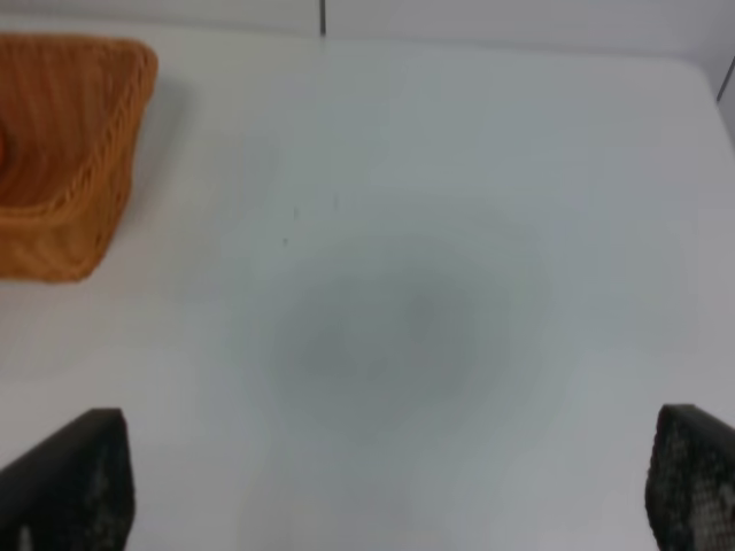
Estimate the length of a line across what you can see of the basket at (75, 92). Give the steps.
Real size ≈ 17.6 cm
Edge pixels: (78, 37), (78, 279)
Apparent size = 279 - 37 = 242 px
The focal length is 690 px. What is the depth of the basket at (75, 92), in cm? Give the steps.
Distance from the camera = focal length × real size / apparent size = 690 × 17.6 / 242 = 50.2 cm
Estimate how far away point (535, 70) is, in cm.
66.3
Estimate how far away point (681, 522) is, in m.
0.11
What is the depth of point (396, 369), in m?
0.44
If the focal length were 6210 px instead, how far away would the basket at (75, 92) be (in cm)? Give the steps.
Distance from the camera = focal length × real size / apparent size = 6210 × 17.6 / 242 = 451.6 cm
